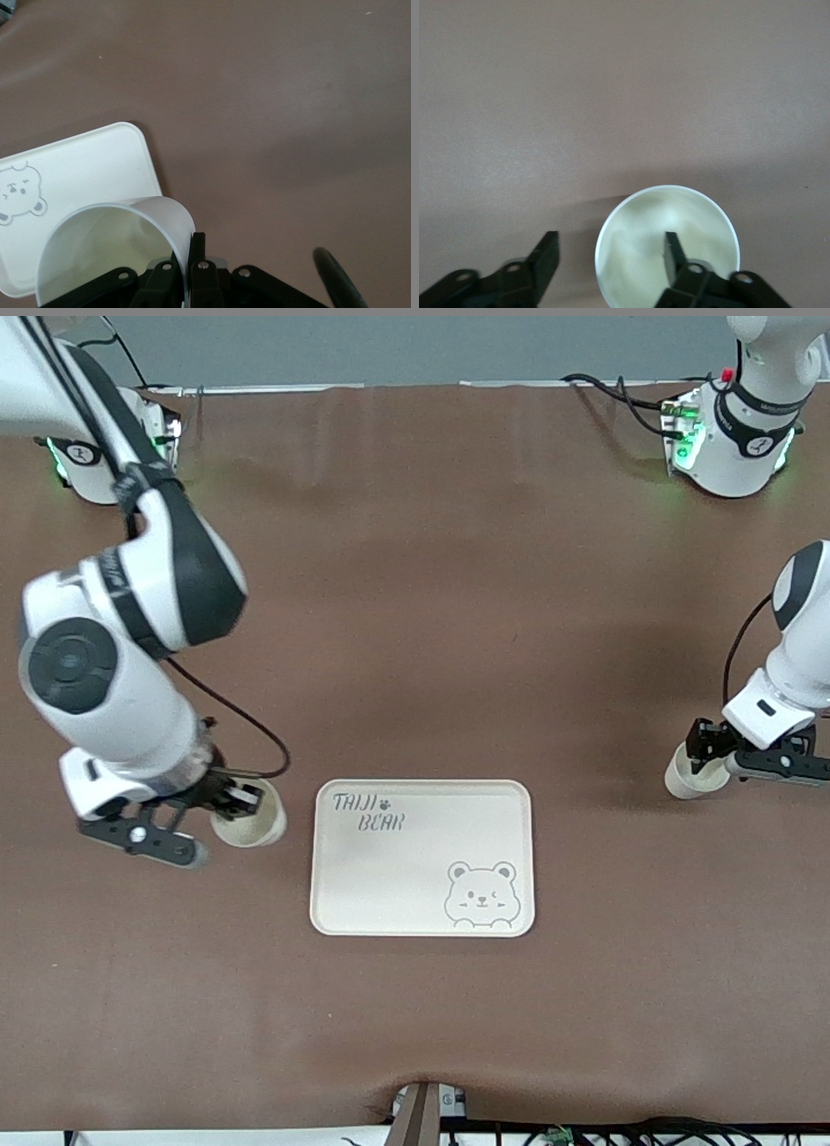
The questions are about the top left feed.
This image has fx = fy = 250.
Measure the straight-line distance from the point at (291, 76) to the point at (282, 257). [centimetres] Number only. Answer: 26.6
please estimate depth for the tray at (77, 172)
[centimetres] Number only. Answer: 37.9
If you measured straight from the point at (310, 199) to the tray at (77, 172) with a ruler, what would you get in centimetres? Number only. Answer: 35.3
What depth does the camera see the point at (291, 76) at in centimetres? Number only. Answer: 34.9
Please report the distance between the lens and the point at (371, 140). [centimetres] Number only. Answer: 34.9
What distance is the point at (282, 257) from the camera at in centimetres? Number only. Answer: 37.1
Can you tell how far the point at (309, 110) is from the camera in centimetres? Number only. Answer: 35.1
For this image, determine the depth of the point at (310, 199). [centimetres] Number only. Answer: 36.1
